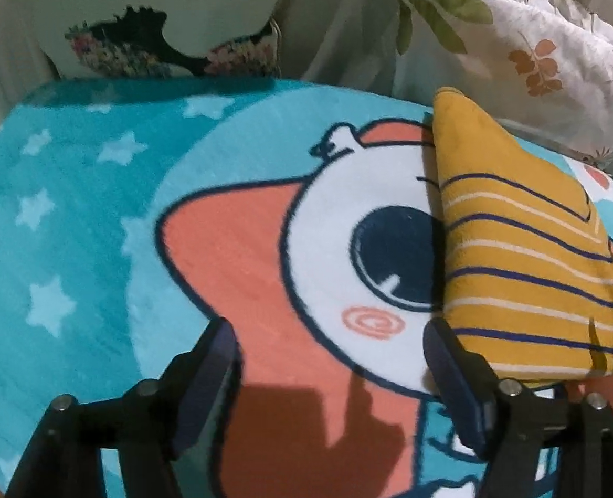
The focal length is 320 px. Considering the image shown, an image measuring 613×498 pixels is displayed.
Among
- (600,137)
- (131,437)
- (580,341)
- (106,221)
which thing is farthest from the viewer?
(600,137)

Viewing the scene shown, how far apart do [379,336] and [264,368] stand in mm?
83

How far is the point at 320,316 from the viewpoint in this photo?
222 millimetres

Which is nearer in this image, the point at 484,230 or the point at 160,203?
the point at 484,230

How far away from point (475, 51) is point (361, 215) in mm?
229

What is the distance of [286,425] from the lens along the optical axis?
0.186 m

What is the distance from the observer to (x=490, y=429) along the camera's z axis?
0.204ft

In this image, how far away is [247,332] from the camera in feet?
0.701

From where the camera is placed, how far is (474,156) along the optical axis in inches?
9.59

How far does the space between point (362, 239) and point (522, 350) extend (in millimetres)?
149

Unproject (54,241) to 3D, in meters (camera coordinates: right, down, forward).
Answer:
(-0.231, -0.004, 0.229)

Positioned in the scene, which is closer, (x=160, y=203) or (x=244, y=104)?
(x=160, y=203)

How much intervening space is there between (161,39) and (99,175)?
0.150 m

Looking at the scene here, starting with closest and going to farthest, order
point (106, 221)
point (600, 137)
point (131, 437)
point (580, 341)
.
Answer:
point (131, 437), point (580, 341), point (106, 221), point (600, 137)

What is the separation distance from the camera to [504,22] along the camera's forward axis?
0.222 m

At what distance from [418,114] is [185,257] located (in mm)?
297

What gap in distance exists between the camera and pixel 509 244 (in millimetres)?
200

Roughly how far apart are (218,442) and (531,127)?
1.566ft

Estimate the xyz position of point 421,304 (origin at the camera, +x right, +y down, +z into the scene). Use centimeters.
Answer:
(8.7, 4.3, 23.3)

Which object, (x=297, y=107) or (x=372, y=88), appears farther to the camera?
(x=372, y=88)

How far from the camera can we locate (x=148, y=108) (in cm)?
31.2

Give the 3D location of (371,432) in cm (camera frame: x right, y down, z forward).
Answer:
(4.1, 12.2, 18.6)

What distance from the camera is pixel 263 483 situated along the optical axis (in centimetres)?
16.5
